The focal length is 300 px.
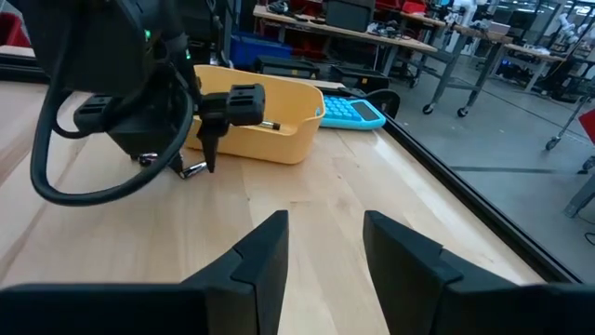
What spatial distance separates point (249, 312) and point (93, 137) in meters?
0.432

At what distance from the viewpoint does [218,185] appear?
354 mm

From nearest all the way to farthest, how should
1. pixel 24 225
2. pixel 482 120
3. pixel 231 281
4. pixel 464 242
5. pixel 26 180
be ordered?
pixel 231 281, pixel 24 225, pixel 26 180, pixel 464 242, pixel 482 120

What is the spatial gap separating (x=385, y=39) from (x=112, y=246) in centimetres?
309.3

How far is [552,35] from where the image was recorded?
14.762ft

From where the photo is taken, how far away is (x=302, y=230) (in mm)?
317

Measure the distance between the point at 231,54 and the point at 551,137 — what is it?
13.215 ft

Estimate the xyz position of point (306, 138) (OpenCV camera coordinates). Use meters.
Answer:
(0.009, -0.040, 0.397)

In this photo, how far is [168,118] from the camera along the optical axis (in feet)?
0.779

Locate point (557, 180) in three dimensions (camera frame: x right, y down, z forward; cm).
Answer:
(234.2, 11.6, 268.9)

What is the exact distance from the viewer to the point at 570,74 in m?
4.692

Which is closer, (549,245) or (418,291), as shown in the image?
(418,291)

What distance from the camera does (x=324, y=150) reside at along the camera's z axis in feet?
1.575

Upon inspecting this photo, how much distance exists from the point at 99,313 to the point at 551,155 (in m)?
4.223

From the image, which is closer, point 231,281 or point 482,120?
point 231,281

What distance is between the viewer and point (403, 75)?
174.87 inches

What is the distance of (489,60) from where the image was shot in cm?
352.7

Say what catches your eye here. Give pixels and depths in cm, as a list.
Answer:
- yellow tray (288, 145): 39.5 cm
- blue calculator (349, 110): 58.7 cm
